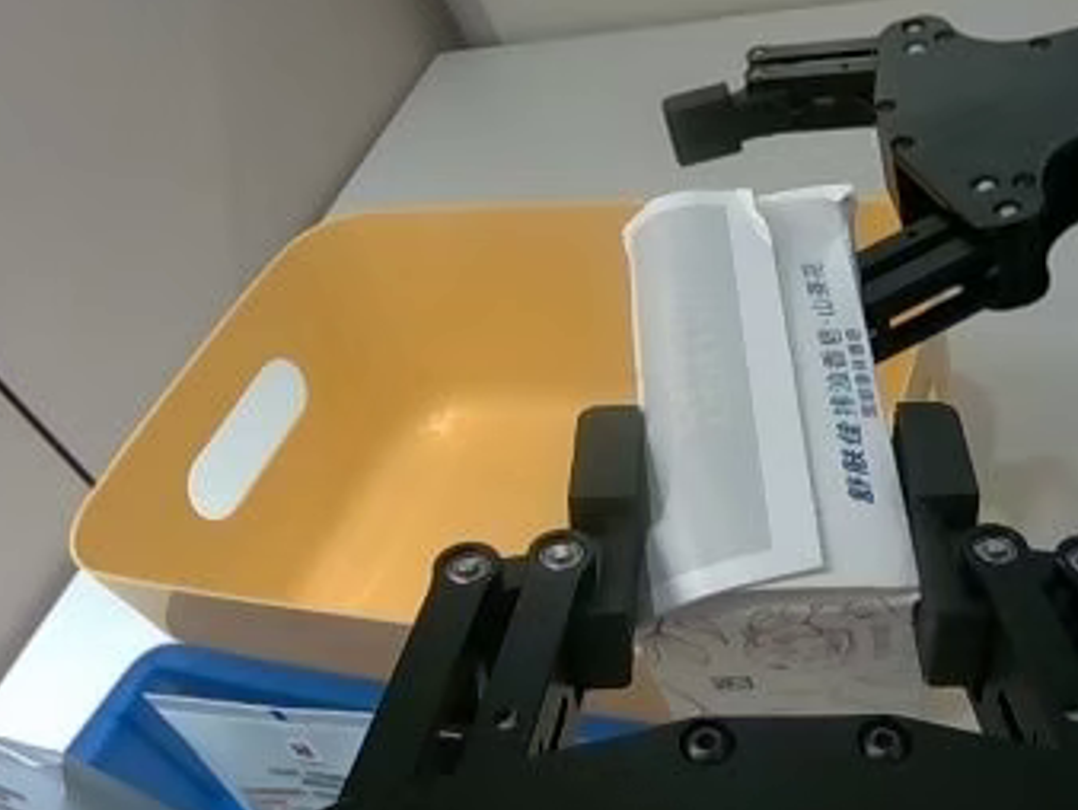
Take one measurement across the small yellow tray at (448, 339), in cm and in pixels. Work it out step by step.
True size: about 19.7 cm
Edge pixels: (215, 642), (565, 204)
Size in the image = sqrt((565 - 215)^2 + (642 - 204)^2) = 561 px
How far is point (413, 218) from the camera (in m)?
0.494
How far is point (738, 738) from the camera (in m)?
0.116
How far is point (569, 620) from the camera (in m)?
0.145
